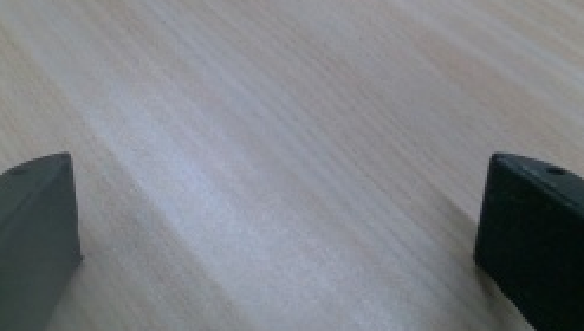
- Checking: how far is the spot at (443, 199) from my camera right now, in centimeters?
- Roughly 11.3 cm.
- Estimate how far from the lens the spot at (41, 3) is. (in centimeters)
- Roughly 12.9 cm.
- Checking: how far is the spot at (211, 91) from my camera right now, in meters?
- Roughly 0.121 m.
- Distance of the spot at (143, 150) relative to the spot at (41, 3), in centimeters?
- Roughly 5.5 cm.
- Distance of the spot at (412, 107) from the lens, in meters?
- Roughly 0.124 m.
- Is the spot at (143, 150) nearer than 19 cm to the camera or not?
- Yes.
